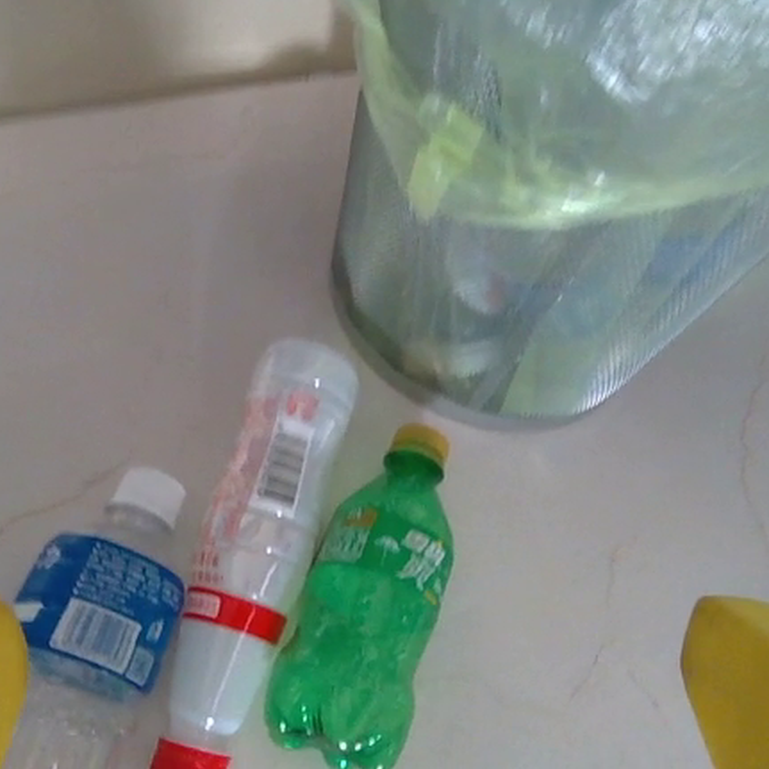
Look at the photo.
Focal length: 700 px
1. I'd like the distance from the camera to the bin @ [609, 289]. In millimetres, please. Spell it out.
Three hundred seven millimetres.
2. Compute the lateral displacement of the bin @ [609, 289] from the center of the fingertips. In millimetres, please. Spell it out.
Right: one hundred fourteen millimetres.
